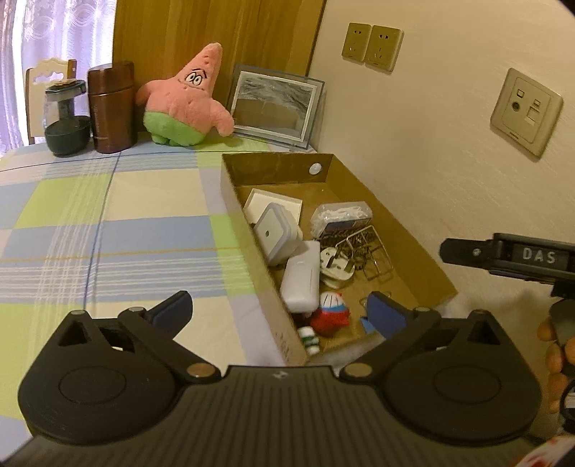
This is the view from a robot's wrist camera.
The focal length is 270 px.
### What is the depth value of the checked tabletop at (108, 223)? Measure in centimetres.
33.9 cm, roughly.

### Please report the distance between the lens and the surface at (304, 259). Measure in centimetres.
It's roughly 30.9 cm from the lens.

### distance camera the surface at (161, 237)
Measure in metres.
Roughly 0.342 m.

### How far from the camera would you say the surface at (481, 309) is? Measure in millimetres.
That's 278 mm.

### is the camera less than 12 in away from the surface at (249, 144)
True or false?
false

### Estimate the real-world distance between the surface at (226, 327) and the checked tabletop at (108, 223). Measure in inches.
I get 9.4 in.

